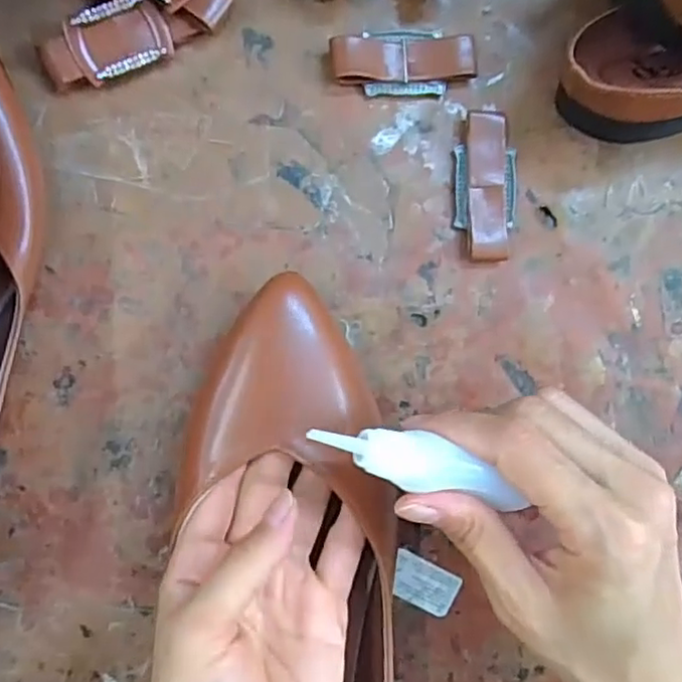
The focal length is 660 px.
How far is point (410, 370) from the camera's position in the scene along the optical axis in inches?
11.83

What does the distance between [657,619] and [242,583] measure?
0.446 ft

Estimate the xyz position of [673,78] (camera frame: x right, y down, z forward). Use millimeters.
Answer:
(143, -113, 283)

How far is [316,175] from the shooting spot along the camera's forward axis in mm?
293

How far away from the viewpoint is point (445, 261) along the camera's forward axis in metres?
0.30

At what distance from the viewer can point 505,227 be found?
0.30 m

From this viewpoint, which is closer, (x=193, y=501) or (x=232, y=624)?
(x=232, y=624)

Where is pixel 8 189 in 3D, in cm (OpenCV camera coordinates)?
(-12.5, -5.7, 24.7)

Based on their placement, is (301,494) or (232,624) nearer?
(232,624)

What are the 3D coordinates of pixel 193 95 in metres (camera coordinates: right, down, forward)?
(-0.064, -0.106, 0.284)

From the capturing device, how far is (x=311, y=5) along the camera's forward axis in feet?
0.96

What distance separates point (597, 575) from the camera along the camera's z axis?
20.2 centimetres

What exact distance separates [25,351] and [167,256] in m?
0.07

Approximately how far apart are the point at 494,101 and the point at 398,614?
24.3 centimetres

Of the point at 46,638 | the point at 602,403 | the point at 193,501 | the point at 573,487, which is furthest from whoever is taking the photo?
the point at 602,403

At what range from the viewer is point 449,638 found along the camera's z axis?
303mm

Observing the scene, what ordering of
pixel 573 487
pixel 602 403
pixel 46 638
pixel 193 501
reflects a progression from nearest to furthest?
pixel 573 487
pixel 193 501
pixel 46 638
pixel 602 403

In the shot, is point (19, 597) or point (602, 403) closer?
point (19, 597)

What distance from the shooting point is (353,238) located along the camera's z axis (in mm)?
295

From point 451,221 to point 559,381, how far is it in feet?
0.30

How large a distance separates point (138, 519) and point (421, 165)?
0.661 feet

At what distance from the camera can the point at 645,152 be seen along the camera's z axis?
31.4cm

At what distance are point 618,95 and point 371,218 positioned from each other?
0.368 feet
